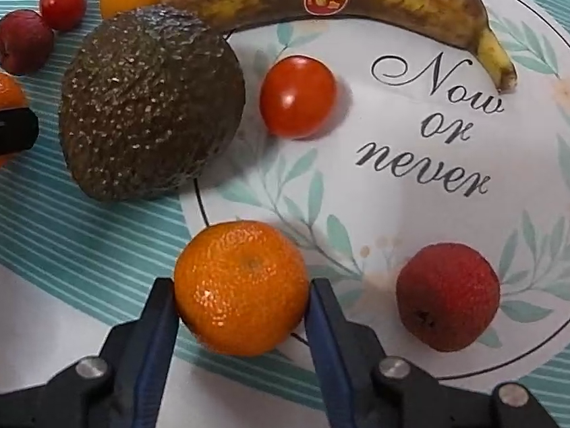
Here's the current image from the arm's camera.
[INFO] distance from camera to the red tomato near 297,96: 0.139 m.
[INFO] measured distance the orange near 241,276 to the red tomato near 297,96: 0.066 m.
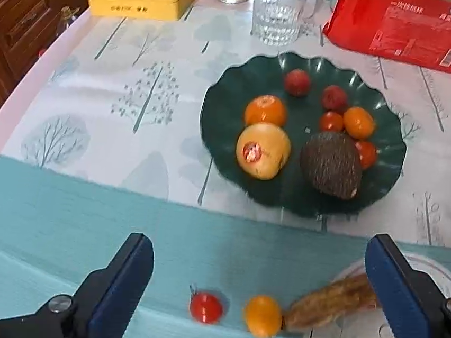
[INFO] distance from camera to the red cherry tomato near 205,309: 0.241 m.
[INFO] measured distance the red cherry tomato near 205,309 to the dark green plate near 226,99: 0.242 m.
